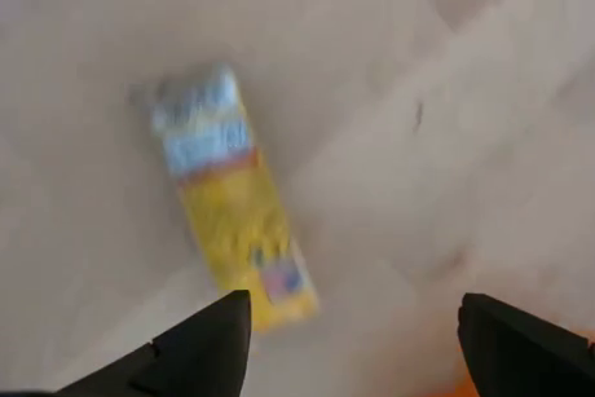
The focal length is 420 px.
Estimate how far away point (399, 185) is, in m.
0.168
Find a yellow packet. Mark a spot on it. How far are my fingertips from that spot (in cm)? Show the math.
Where the fingertips would meet: pixel (352, 306), depth ≈ 10.9 cm
Yellow packet: pixel (228, 194), depth ≈ 14.0 cm
Ahead = object depth - fingertip depth = 14.0 - 10.9 = 3.1 cm
Right of the fingertips ≈ -3.9 cm
Down from the fingertips ≈ -3.2 cm
Total distance = sqrt(ahead^2 + right^2 + down^2) = sqrt(3.1^2 + (-3.9)^2 + (-3.2)^2) = 5.9 cm
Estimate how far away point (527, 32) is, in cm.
16.6
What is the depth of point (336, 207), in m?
0.166
